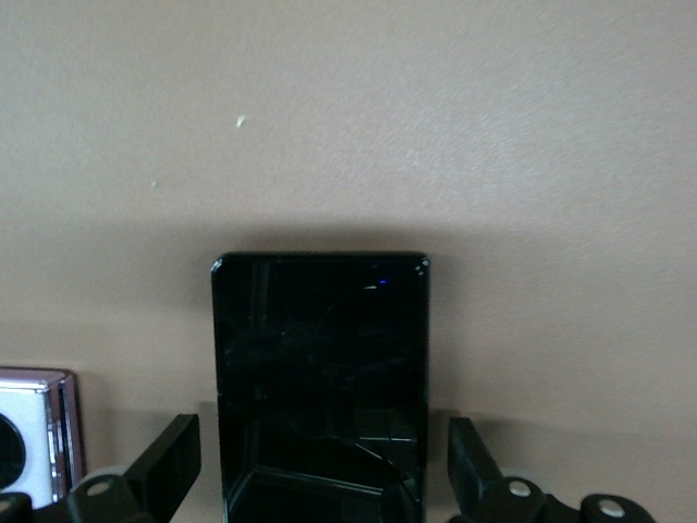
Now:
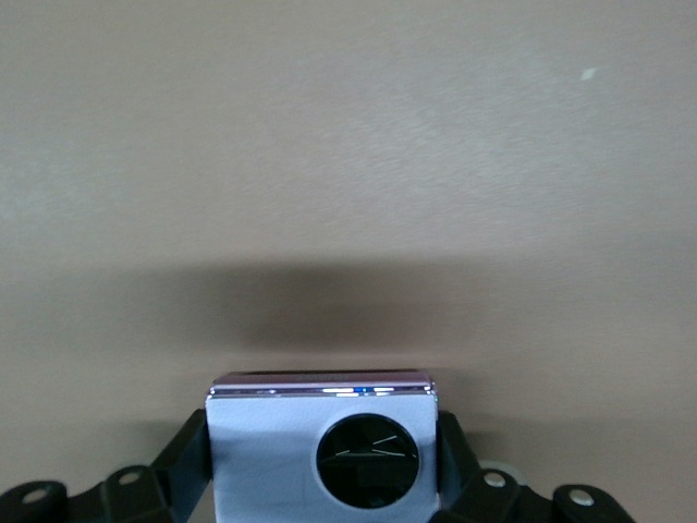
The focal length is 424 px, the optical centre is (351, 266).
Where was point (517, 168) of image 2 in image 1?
[164, 203]
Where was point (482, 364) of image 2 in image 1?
[130, 376]
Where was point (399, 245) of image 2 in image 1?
[59, 258]
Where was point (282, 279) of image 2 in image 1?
out of view
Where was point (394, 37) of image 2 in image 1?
[56, 61]
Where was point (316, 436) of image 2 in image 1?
out of view
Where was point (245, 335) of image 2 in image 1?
out of view
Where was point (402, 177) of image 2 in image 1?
[62, 196]
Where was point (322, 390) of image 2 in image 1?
out of view
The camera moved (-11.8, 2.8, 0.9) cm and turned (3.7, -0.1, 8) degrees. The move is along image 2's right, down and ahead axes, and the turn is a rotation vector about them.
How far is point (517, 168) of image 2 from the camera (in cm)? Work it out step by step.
Match in image 1: (164, 203)
Lens distortion: small
With the camera's turn undone = (164, 203) rotated by (-3.7, 0.1, -8) degrees = (161, 257)
Shift in x = 161 - 517 = -356 px
Pixels from centre = 161 - 351 = -190 px
Depth = (focal length * move right - pixels from centre * move ahead) / shift = (424 * (-11.8) - (-190) * 0.9) / (-356) = (-5003.2 - (-171)) / (-356) = -4832.2 / (-356) = 13.6 cm
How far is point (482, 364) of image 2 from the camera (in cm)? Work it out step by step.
Match in image 1: (130, 376)
Lens distortion: small
With the camera's turn undone = (130, 376) rotated by (-3.7, 0.1, -8) degrees = (146, 436)
Shift in x = 146 - 482 = -336 px
Pixels from centre = 146 - 351 = -205 px
Depth = (focal length * move right - pixels from centre * move ahead) / shift = (424 * (-11.8) - (-205) * 0.9) / (-336) = (-5003.2 - (-184.5)) / (-336) = -4818.7 / (-336) = 14.3 cm
